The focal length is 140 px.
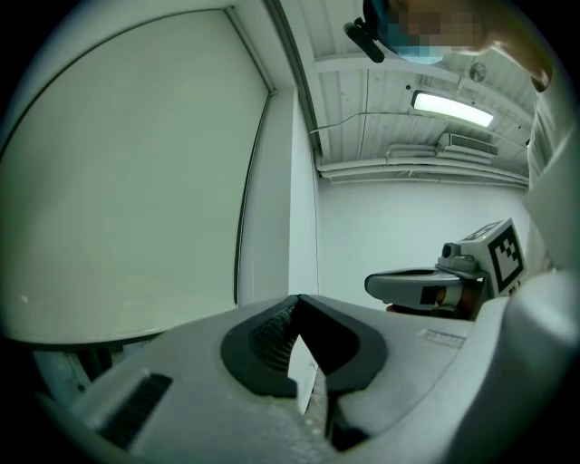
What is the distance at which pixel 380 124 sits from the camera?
1.276m

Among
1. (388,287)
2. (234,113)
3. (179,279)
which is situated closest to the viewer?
(388,287)

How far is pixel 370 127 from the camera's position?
1.349 meters

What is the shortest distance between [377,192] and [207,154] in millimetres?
2188

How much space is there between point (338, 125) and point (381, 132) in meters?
0.628

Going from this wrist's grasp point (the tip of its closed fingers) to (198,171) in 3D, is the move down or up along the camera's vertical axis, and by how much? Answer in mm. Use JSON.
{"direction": "up", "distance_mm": 245}

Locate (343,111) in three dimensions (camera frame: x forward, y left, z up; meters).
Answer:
(1.209, -0.588, 1.376)

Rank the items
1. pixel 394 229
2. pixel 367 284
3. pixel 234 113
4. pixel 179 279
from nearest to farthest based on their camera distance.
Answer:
1. pixel 367 284
2. pixel 179 279
3. pixel 234 113
4. pixel 394 229

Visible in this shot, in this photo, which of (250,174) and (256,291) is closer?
(256,291)

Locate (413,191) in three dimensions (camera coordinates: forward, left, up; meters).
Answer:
(1.660, -1.874, 0.609)

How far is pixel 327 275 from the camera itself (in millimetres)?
1807

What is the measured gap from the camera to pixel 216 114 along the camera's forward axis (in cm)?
40.1

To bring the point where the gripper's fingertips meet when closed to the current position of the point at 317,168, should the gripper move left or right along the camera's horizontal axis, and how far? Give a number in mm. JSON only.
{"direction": "right", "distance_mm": 330}

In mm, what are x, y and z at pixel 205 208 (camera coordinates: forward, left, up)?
(406, 289, 73)

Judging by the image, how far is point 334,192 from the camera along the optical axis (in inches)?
80.02

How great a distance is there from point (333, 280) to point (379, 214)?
1.163 m

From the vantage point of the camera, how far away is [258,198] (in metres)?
0.612

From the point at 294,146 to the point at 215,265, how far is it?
0.702 meters

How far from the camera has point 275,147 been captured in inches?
26.09

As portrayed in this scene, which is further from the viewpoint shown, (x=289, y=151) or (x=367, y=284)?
(x=289, y=151)

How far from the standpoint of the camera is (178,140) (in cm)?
28.6

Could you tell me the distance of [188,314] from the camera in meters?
0.310

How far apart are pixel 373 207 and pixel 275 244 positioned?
6.091ft

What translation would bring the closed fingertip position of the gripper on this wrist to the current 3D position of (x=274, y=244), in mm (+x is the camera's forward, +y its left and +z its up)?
(428, 81, 1)

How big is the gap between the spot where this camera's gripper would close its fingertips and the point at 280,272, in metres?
0.412

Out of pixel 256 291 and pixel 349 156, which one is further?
pixel 349 156

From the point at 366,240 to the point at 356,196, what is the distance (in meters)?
0.688
